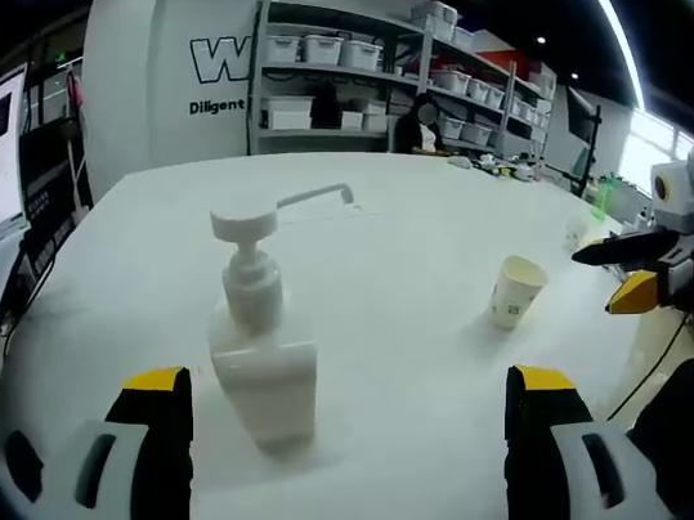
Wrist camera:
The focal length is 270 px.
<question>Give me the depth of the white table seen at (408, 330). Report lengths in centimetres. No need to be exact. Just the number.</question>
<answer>32</answer>
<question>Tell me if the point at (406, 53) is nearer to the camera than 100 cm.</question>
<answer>no</answer>
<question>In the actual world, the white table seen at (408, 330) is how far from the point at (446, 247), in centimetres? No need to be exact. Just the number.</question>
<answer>24</answer>
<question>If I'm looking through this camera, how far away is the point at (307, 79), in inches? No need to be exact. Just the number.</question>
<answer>91</answer>
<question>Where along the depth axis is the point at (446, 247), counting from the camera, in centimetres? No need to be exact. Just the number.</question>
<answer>50</answer>
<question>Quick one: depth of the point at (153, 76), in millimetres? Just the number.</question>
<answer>1580</answer>
